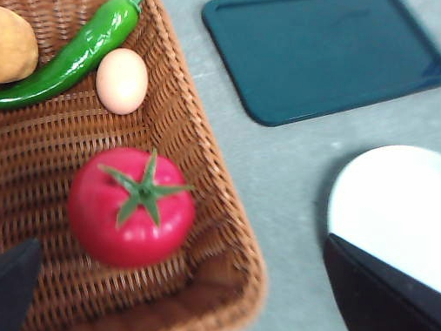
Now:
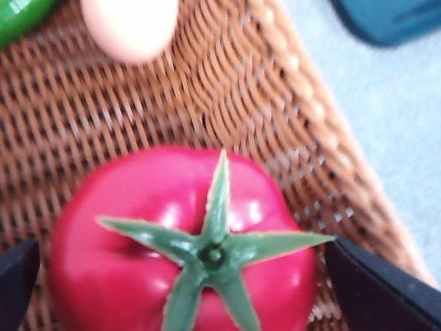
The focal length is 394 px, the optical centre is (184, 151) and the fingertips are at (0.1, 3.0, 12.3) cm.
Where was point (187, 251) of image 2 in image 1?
[134, 189]
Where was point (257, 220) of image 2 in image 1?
[167, 183]
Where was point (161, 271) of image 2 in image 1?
[121, 195]
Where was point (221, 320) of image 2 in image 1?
[145, 218]
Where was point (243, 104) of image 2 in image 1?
[175, 141]
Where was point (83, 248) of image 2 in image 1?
[89, 181]
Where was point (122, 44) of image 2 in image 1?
[114, 104]
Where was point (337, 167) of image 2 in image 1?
[213, 171]
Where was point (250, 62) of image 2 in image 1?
[179, 119]
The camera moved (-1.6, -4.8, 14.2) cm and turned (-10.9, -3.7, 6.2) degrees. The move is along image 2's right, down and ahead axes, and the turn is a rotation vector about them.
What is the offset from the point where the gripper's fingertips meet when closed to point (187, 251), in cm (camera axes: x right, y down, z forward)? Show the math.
Match in image 1: (134, 189)
Lens distortion: small
Corrected for the turn = (134, 189) rotated by (10.9, 3.7, -6.2) degrees = (160, 118)
Parallax in y = 118 - 251 = -133 px
Pixels from centre = 118 - 151 = -33 px
Depth = (focal length * move down - pixels from centre * move ahead) / parallax = (394 * (-4.8) - (-33) * 14.2) / (-133) = (-1891.2 - (-468.6)) / (-133) = -1422.6 / (-133) = 10.7 cm
Right of the camera = (x - centre x) * depth / focal length = (187 - 184) * 10.7 / 394 = 0.1 cm
Down from the camera = (y - centre y) * depth / focal length = (251 - 151) * 10.7 / 394 = 2.7 cm
From the fingertips = (right, down, depth) - fingertips = (0.1, 2.7, 10.7) - (0.1, 3.0, 12.3) = (0.0, -0.3, -1.6) cm
Between the fingers? yes
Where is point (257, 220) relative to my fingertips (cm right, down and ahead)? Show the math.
Match in image 1: (167, 183)
Lens distortion: small
Corrected for the turn = (167, 183) rotated by (10.9, 3.7, -6.2) degrees = (192, 108)
Parallax in y = 108 - 220 = -112 px
Pixels from centre = 108 - 151 = -43 px
Depth = (focal length * move down - pixels from centre * move ahead) / parallax = (394 * (-4.8) - (-43) * 14.2) / (-112) = (-1891.2 - (-610.6)) / (-112) = -1280.6 / (-112) = 11.4 cm
Right of the camera = (x - centre x) * depth / focal length = (257 - 184) * 11.4 / 394 = 2.1 cm
Down from the camera = (y - centre y) * depth / focal length = (220 - 151) * 11.4 / 394 = 2.0 cm
From the fingertips = (right, down, depth) - fingertips = (2.1, 2.0, 11.4) - (0.1, 3.0, 12.3) = (2.0, -1.0, -0.9) cm
Between the fingers? maybe
